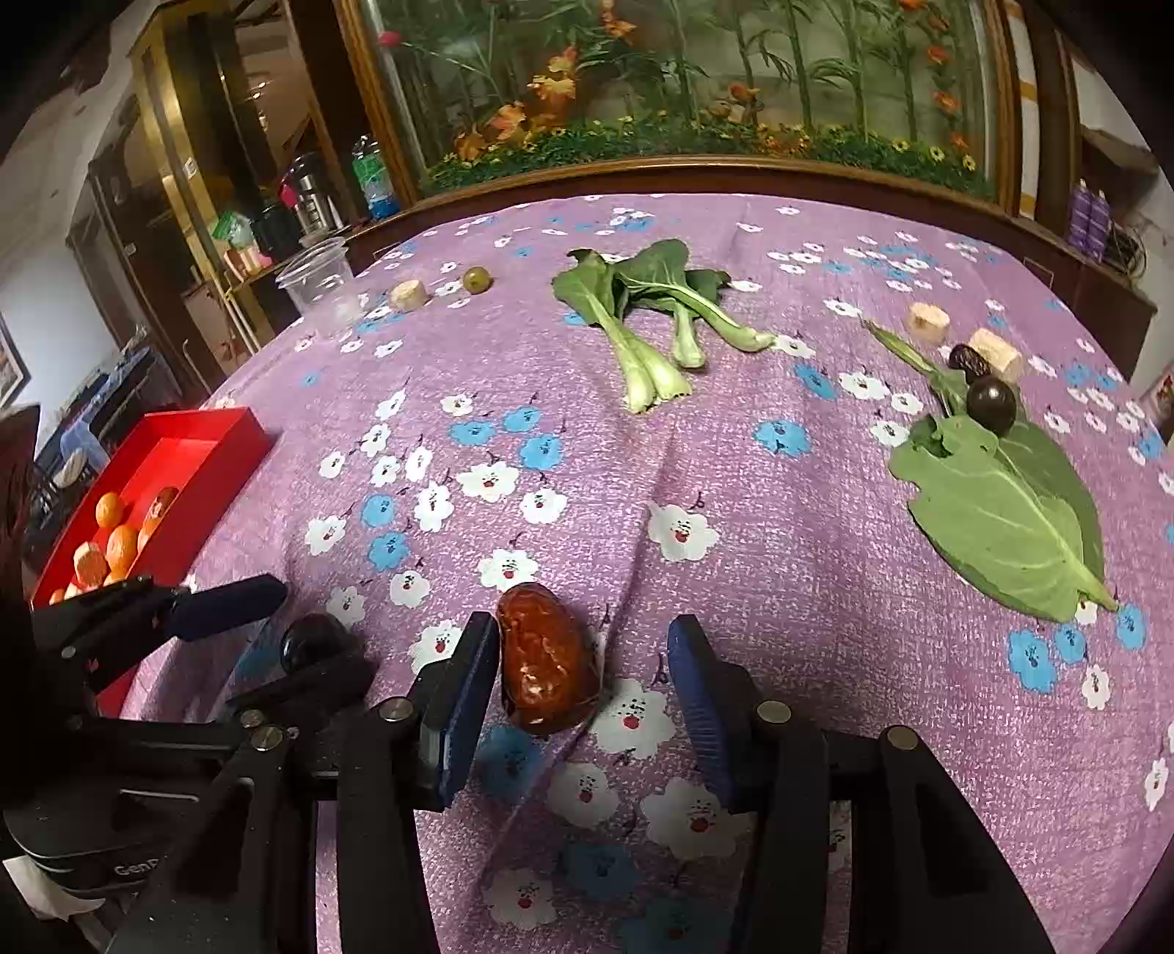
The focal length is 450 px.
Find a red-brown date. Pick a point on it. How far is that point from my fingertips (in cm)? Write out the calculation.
Where the fingertips would meet: at (584, 630), depth ≈ 12.9 cm
Red-brown date: at (547, 665), depth ≈ 10.4 cm
Forward = object depth - fingertip depth = 10.4 - 12.9 = -2.5 cm
Right of the fingertips ≈ -0.9 cm
Down from the fingertips ≈ 0.2 cm
Total distance = √(forward² + right² + down²) = √((-2.5)² + (-0.9)² + 0.2²) = 2.7 cm
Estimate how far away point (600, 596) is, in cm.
14.0
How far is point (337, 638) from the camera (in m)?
0.133
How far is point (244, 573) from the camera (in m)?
0.180
